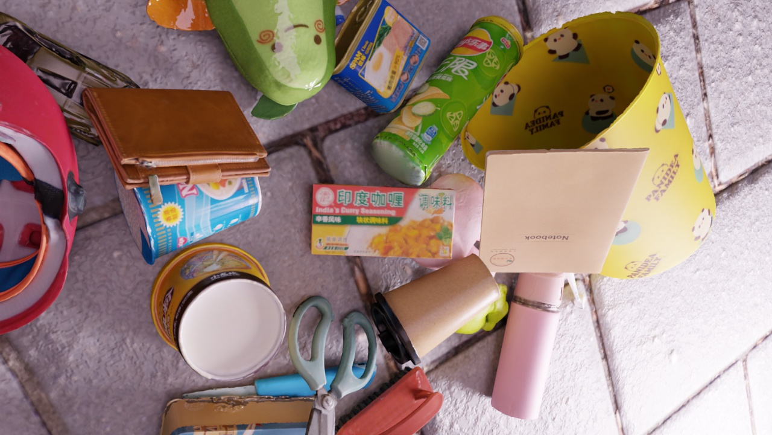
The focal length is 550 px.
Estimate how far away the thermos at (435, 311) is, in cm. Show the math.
Edge pixels: (379, 337), (498, 287)
Physical span across the line of sight ≈ 14.9 cm
Span in pixels = √((498 - 379)² + (337 - 287)²) = 129 px
Depth = focal length · physical span / span in pixels = 550 · 14.9 / 129 = 63.5 cm
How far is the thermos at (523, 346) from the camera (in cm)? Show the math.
Edge pixels: (543, 273), (512, 417)
Physical span across the line of sight ≈ 20.0 cm
Span in pixels = √((543 - 512)² + (417 - 273)²) = 147 px
Depth = focal length · physical span / span in pixels = 550 · 20.0 / 147 = 74.8 cm
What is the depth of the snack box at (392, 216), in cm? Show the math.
Edge pixels: (311, 218), (453, 225)
Physical span across the line of sight ≈ 15.7 cm
Span in pixels = √((453 - 311)² + (225 - 218)²) = 142 px
Depth = focal length · physical span / span in pixels = 550 · 15.7 / 142 = 60.8 cm
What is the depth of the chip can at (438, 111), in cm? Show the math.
Edge pixels: (507, 20), (387, 174)
Physical span across the line of sight ≈ 21.9 cm
Span in pixels = √((507 - 387)² + (174 - 20)²) = 195 px
Depth = focal length · physical span / span in pixels = 550 · 21.9 / 195 = 61.8 cm
